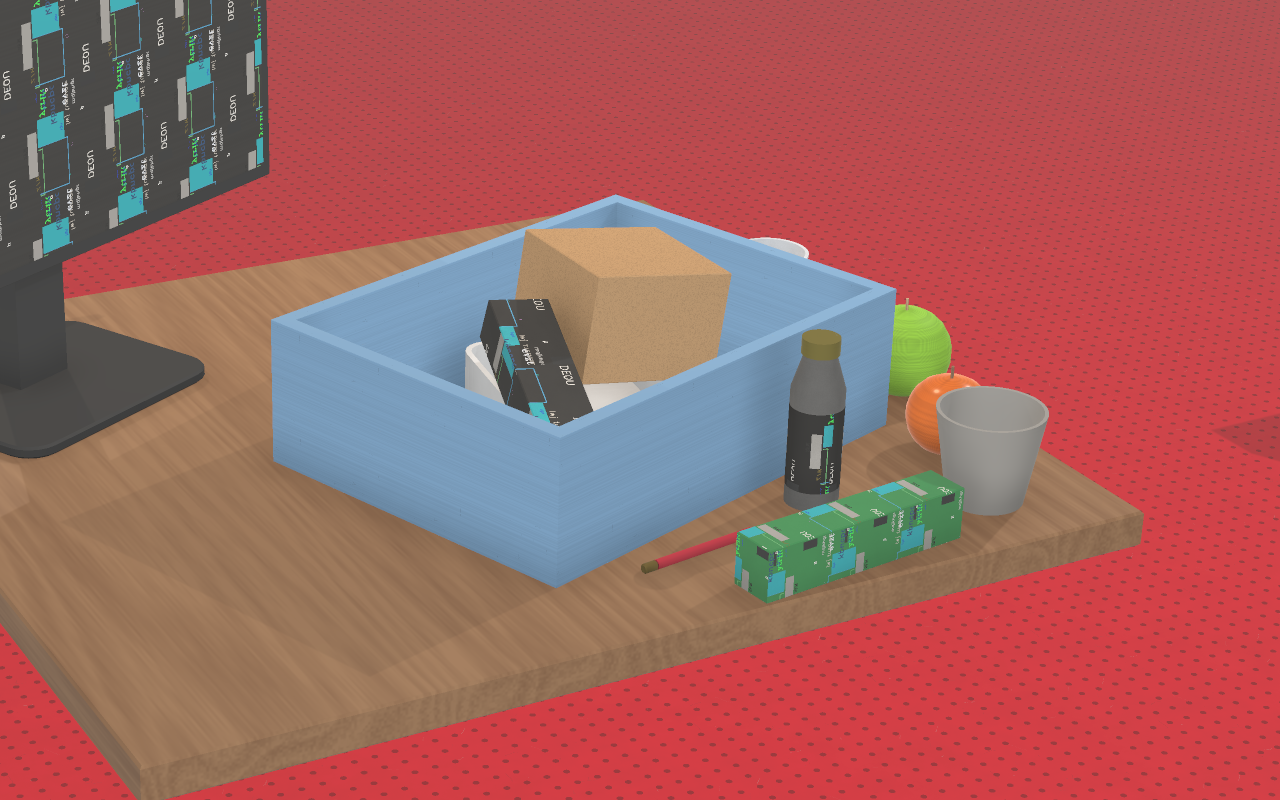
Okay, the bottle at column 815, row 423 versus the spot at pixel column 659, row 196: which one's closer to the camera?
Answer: bottle at column 815, row 423
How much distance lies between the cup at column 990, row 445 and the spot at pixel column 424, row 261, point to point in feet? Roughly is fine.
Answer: 2
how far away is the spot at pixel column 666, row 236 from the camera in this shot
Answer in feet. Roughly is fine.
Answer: 8
